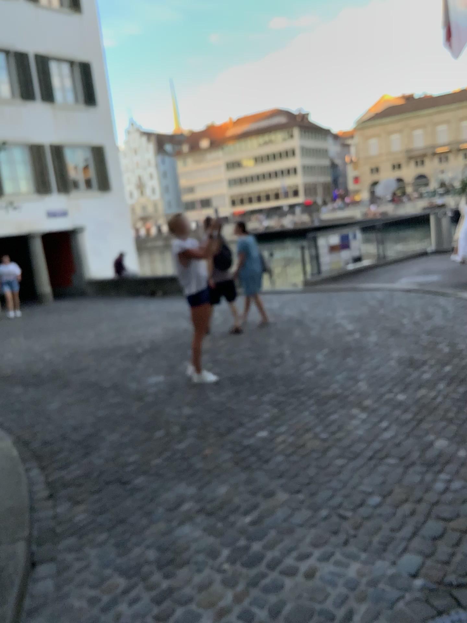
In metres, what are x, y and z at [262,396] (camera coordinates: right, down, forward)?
(0.27, 0.82, 4.67)

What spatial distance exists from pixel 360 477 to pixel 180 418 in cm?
179

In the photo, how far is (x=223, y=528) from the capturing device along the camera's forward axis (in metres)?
2.62

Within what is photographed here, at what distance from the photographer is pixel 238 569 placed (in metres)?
2.28

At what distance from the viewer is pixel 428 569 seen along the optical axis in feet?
7.03

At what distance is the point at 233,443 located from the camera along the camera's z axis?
3.70 m

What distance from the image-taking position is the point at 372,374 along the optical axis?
193 inches

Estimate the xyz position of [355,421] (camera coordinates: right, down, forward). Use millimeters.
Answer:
(895, 848, 3842)

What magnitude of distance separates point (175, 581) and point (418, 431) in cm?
201

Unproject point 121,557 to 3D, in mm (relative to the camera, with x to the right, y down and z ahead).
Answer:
(-524, 1195, 2494)

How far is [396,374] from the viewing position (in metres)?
4.81

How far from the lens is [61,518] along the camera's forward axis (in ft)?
9.70

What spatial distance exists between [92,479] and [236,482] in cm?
98

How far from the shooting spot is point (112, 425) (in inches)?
172

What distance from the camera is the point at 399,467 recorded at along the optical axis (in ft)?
10.0

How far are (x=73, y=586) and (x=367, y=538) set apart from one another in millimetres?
1332
